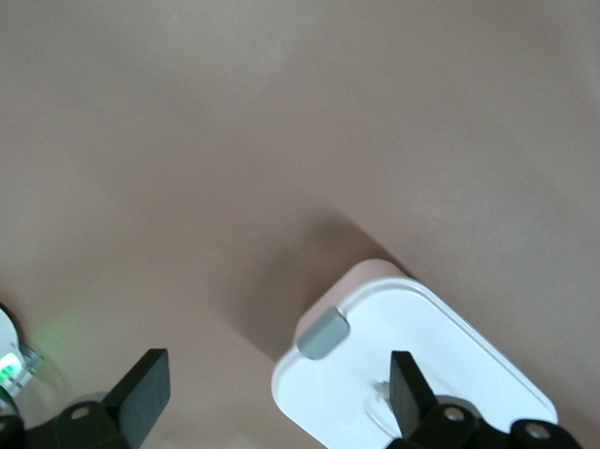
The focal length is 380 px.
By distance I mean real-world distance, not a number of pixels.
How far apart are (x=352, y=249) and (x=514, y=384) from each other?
0.859 ft

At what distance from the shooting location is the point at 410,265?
56.3 centimetres

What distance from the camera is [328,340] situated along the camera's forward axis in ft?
1.385

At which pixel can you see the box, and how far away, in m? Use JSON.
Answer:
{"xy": [446, 351], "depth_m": 0.427}

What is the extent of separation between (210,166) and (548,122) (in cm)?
46.6

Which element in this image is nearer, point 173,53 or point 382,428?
point 382,428

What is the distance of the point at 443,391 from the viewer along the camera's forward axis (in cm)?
44.4

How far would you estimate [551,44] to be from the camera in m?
0.476

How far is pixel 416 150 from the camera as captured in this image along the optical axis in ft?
1.699

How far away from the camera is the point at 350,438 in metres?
0.468

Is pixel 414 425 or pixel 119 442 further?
pixel 414 425

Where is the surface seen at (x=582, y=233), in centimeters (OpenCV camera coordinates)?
(41.2, 1.3, 54.1)

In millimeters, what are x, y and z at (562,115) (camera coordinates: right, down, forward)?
(352, -146, 499)

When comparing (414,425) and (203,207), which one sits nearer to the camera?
(414,425)

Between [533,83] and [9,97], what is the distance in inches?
27.82

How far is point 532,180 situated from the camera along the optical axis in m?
0.523

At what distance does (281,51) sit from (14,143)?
0.400m

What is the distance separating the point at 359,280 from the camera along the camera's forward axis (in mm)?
458
